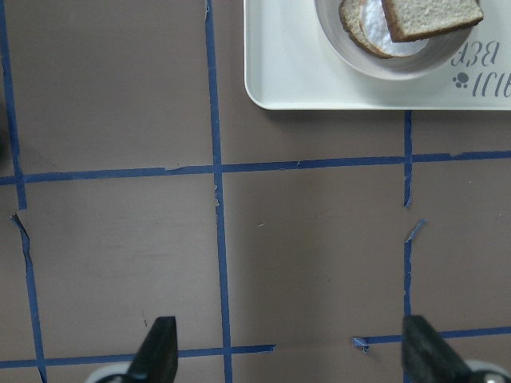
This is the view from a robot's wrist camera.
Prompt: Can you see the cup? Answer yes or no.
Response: no

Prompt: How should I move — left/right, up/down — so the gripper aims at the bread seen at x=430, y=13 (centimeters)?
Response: right 17.4, up 22.4

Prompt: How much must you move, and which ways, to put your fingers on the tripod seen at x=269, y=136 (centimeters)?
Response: not visible

